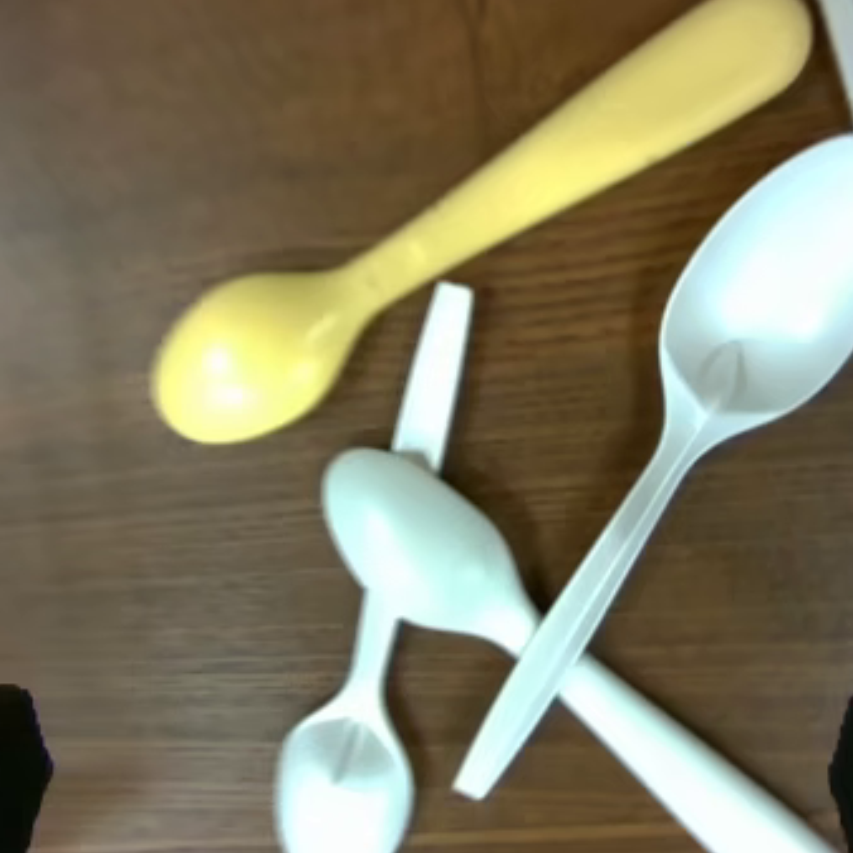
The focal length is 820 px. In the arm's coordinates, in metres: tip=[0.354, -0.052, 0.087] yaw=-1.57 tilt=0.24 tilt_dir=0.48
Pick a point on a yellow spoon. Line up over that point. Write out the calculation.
Yellow spoon: pixel (256, 347)
Spot straight below the gripper: (486, 490)
Offset right in the picture ~ -0.050 m
Offset up in the picture ~ 0.034 m
Picture right, in the arm's axes = (cos(yaw), sin(yaw)) = (cos(-1.57), sin(-1.57)) = (0.001, -1.000)
Picture up, in the arm's axes = (-sin(yaw), cos(yaw)) = (1.000, 0.001)
Move = offset right * picture right + offset up * picture up = -0.050 * (0.001, -1.000) + 0.034 * (1.000, 0.001) = (0.034, 0.050) m
New position = tip + move = (0.354, -0.052) + (0.034, 0.050) = (0.388, -0.002) m
Distance to move = sqrt(0.034**2 + 0.050**2) = 0.060 m
Already lined up (within 0.02 m)? 0.060 >= 0.02, so no
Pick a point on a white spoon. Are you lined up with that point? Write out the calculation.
White spoon: pixel (778, 296)
Spot straight below the gripper: (486, 490)
Offset right in the picture ~ 0.059 m
Offset up in the picture ~ 0.046 m
Picture right, in the arm's axes = (cos(yaw), sin(yaw)) = (cos(-1.57), sin(-1.57)) = (0.001, -1.000)
Picture up, in the arm's axes = (-sin(yaw), cos(yaw)) = (1.000, 0.001)
Move = offset right * picture right + offset up * picture up = 0.059 * (0.001, -1.000) + 0.046 * (1.000, 0.001) = (0.046, -0.059) m
New position = tip + move = (0.354, -0.052) + (0.046, -0.059) = (0.400, -0.111) m
Distance to move = sqrt(0.046**2 + (-0.059)**2) = 0.075 m
Lined up (within 0.02 m)? 0.075 >= 0.02, so no
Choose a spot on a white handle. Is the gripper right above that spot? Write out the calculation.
White handle: pixel (765, 846)
Spot straight below the gripper: (486, 490)
Offset right in the picture ~ 0.069 m
Offset up in the picture ~ -0.083 m
Picture right, in the arm's axes = (cos(yaw), sin(yaw)) = (cos(-1.57), sin(-1.57)) = (0.001, -1.000)
Picture up, in the arm's axes = (-sin(yaw), cos(yaw)) = (1.000, 0.001)
Move = offset right * picture right + offset up * picture up = 0.069 * (0.001, -1.000) + (-0.083) * (1.000, 0.001) = (-0.083, -0.069) m
New position = tip + move = (0.354, -0.052) + (-0.083, -0.069) = (0.271, -0.121) m
Distance to move = sqrt((-0.083)**2 + (-0.069)**2) = 0.108 m
Lined up (within 0.02 m)? 0.108 >= 0.02, so no
